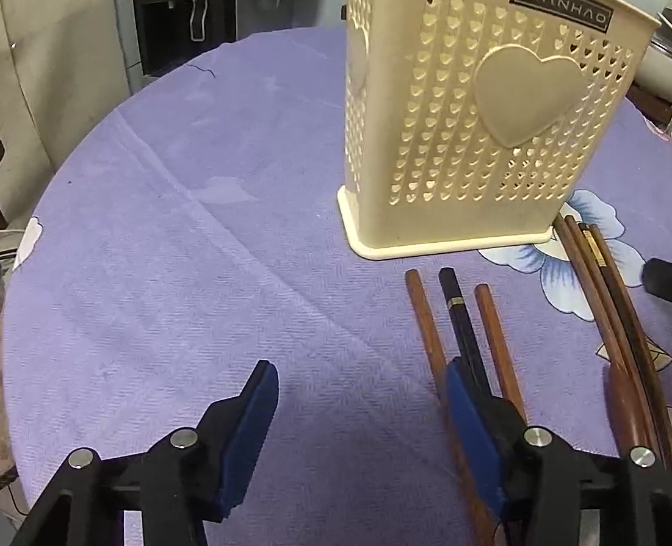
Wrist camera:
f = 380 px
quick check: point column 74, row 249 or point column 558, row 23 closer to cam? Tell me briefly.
Point column 558, row 23, I think.
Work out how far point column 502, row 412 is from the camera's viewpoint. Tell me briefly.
8.7 centimeters from the camera.
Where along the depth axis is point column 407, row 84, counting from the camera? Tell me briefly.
Its depth is about 12.2 centimeters.
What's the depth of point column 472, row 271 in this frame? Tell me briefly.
Point column 472, row 271 sits about 19.5 centimeters away.
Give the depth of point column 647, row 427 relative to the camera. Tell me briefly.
Roughly 12.6 centimeters.
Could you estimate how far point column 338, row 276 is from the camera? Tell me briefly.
Maybe 18.9 centimeters.
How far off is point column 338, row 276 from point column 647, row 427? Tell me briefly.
The distance is about 18.1 centimeters.
